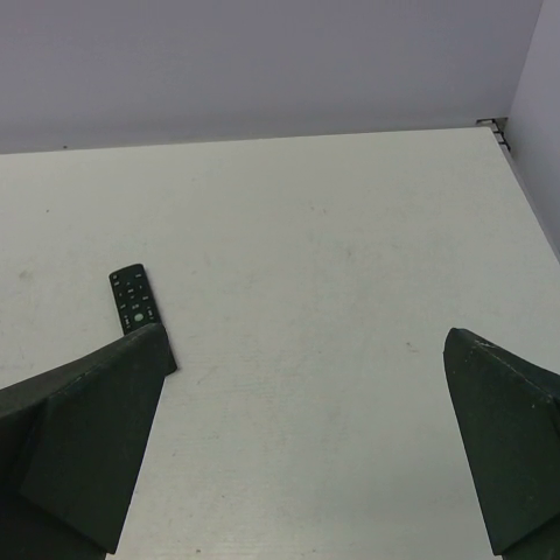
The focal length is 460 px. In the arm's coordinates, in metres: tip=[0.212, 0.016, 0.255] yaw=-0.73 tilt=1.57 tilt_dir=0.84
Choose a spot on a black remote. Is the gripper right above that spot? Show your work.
Black remote: pixel (132, 291)
Going straight down, the gripper lands at: (329, 525)
Offset right in the image ≈ -0.206 m
Offset up in the image ≈ 0.226 m
Image right, in the arm's axes = (cos(yaw), sin(yaw)) = (cos(-0.73), sin(-0.73)) = (0.745, -0.667)
Image up, in the arm's axes = (-sin(yaw), cos(yaw)) = (0.667, 0.745)
Move = offset right * image right + offset up * image up = -0.206 * (0.745, -0.667) + 0.226 * (0.667, 0.745) = (-0.003, 0.306) m
Goal = tip + move = (0.212, 0.016) + (-0.003, 0.306) = (0.209, 0.322) m
Length of the move = sqrt((-0.003)^2 + 0.306^2) = 0.306 m
Lined up (within 0.02 m)? 0.306 >= 0.02, so no
